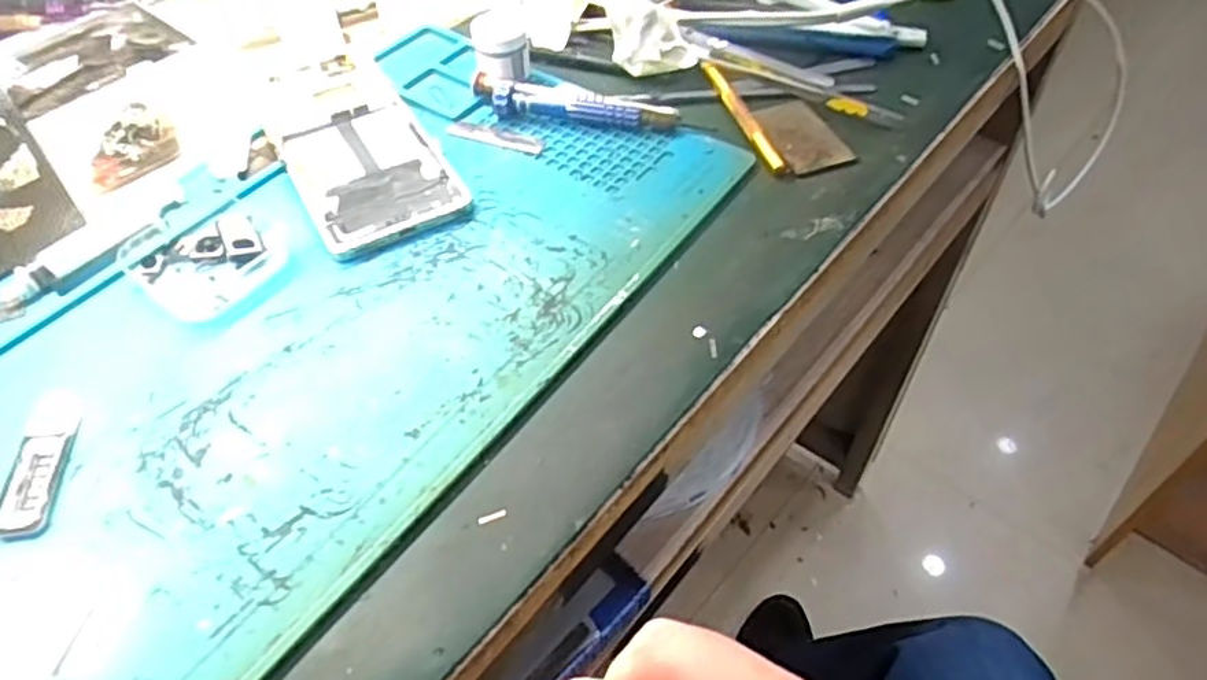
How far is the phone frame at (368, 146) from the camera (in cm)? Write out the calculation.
Opposite edges: (314, 67), (404, 237)
Real size across the line of sight ≈ 10.6 cm
Size in the image = √((404 - 314)² + (237 - 67)²) = 192 px
Focal length ≈ 810 px
Distance from the camera = focal length · real size / size in the image = 810 · 10.6 / 192 = 44.7 cm
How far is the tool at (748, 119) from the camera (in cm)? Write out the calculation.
Opposite edges: (704, 61), (782, 175)
Real size across the line of sight ≈ 7.8 cm
Size in the image = √((782 - 704)² + (175 - 61)²) = 138 px
Distance from the camera = focal length · real size / size in the image = 810 · 7.8 / 138 = 45.8 cm
